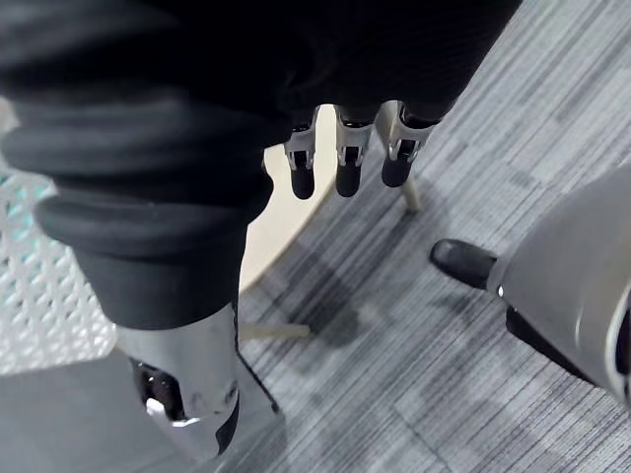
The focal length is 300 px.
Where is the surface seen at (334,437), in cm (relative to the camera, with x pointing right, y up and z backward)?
(5.4, -37.5, -58.4)

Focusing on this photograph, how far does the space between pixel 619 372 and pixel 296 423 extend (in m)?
0.58

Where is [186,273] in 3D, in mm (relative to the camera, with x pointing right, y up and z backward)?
(-22, -5, -54)

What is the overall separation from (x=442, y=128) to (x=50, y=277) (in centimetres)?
68.0

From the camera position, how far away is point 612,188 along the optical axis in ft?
0.52

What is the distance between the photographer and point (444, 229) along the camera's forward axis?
0.58 meters

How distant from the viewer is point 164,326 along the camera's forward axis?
0.06 m

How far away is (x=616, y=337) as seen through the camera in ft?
0.49

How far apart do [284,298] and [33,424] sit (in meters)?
0.45

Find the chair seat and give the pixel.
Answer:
(286, 209)

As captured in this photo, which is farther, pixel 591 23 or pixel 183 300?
pixel 591 23

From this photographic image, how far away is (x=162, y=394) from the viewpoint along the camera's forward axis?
0.217 feet

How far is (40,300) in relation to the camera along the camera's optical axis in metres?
0.19

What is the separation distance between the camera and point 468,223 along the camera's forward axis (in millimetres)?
570

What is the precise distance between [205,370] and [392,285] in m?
0.57

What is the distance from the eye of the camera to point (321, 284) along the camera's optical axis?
0.66 meters

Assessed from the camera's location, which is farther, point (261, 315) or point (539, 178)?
point (261, 315)

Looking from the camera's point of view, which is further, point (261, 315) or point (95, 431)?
point (261, 315)
